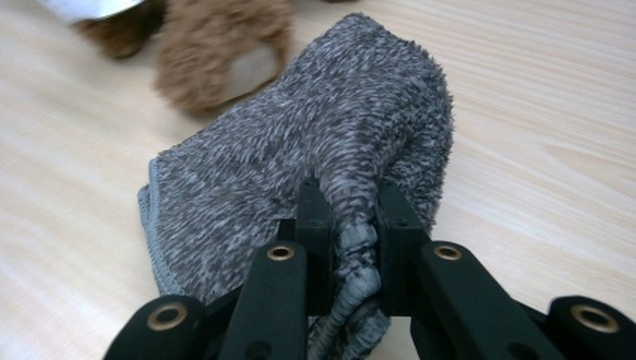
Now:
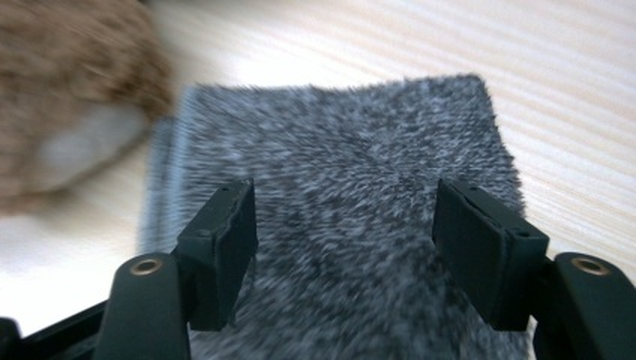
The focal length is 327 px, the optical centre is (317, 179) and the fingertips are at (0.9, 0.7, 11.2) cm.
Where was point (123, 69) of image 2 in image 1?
[278, 22]
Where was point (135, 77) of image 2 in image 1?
[281, 29]
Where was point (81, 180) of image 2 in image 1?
[228, 103]
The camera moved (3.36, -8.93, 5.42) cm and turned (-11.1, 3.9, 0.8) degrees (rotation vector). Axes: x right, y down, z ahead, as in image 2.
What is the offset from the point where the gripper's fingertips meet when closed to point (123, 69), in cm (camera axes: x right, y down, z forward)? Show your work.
Match in image 1: (278, 22)
Lens distortion: small
Corrected for the turn = (278, 22) rotated by (11.1, -3.9, -0.8) degrees = (246, -67)
Disparity in y = -67 - 69 = -136 px
Pixels from centre = -67 - 179 = -246 px
Depth = (focal length * move down - pixels from centre * move ahead) / disparity = (327 * (-8.93) - (-246) * 5.42) / (-136) = (-2920.11 - (-1333.32)) / (-136) = -1586.79 / (-136) = 11.7 cm
Right of the camera = (x - centre x) * depth / focal length = (123 - 317) * 11.7 / 327 = -6.9 cm
Down from the camera = (y - centre y) * depth / focal length = (69 - 179) * 11.7 / 327 = -3.9 cm
Offset = (right, down, depth) - fingertips = (-6.9, -3.9, 11.7) - (0.9, 0.7, 11.2) = (-7.8, -4.6, 0.5) cm
Between the fingers? no
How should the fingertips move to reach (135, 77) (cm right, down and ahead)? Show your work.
Match in image 1: (281, 29)
Lens distortion: small
Corrected for the turn = (281, 29) rotated by (11.1, -3.9, -0.8) degrees = (250, -58)
Disparity in y = -58 - 77 = -135 px
Pixels from centre = -58 - 179 = -237 px
Depth = (focal length * move down - pixels from centre * move ahead) / disparity = (327 * (-8.93) - (-237) * 5.42) / (-135) = (-2920.11 - (-1284.54)) / (-135) = -1635.57 / (-135) = 12.1 cm
Right of the camera = (x - centre x) * depth / focal length = (135 - 317) * 12.1 / 327 = -6.7 cm
Down from the camera = (y - centre y) * depth / focal length = (77 - 179) * 12.1 / 327 = -3.8 cm
Offset = (right, down, depth) - fingertips = (-6.7, -3.8, 12.1) - (0.9, 0.7, 11.2) = (-7.6, -4.5, 0.9) cm
Between the fingers? no
